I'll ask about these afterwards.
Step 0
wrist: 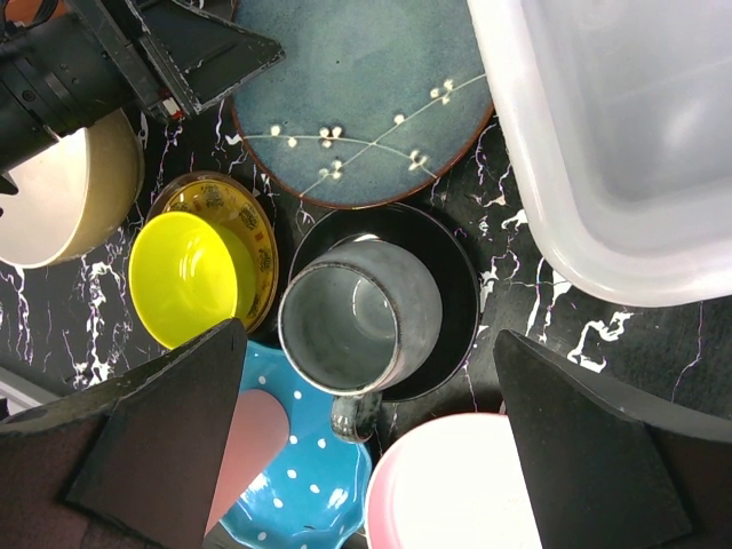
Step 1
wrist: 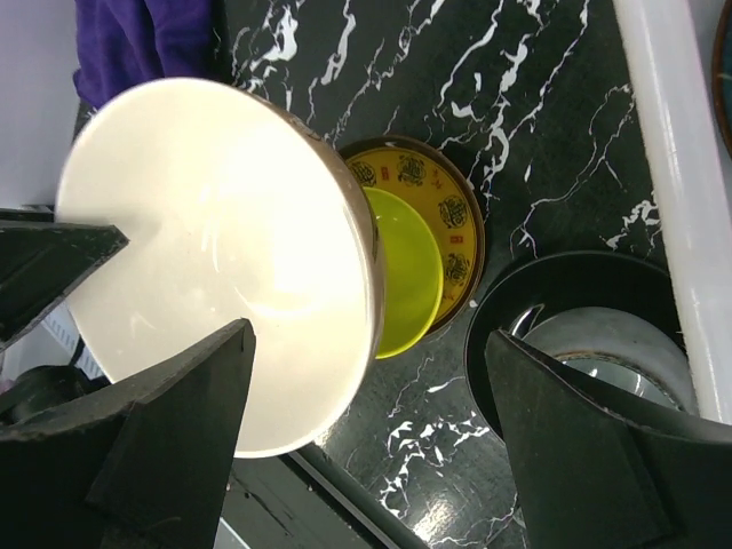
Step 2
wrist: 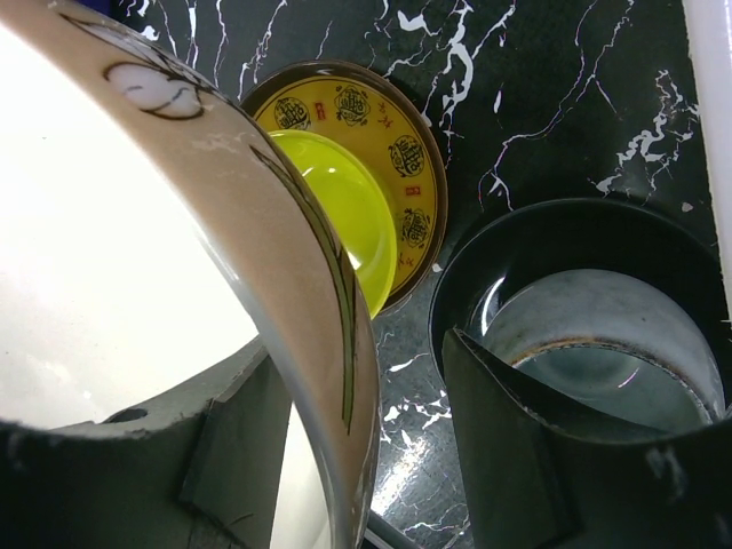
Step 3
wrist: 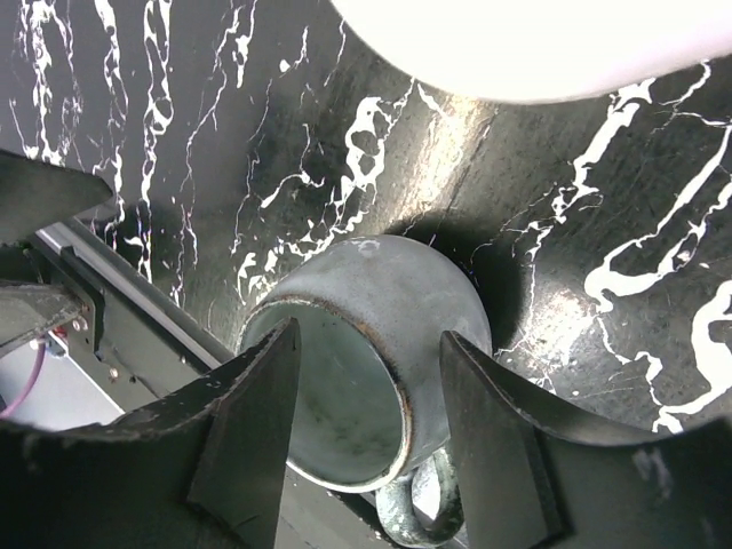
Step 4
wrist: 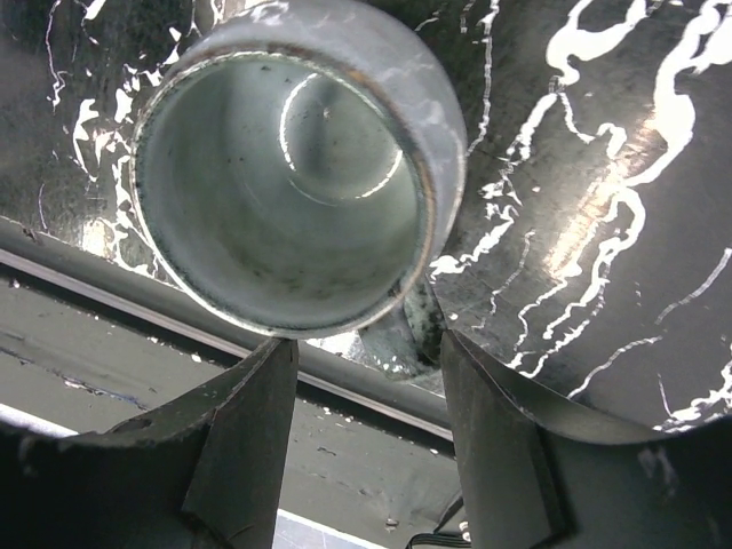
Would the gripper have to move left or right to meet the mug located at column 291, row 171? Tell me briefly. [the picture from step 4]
The mug located at column 291, row 171? left.
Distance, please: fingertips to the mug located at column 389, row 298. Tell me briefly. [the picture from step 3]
1.6 cm.
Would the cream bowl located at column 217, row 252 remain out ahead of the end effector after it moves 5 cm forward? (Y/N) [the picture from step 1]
Y
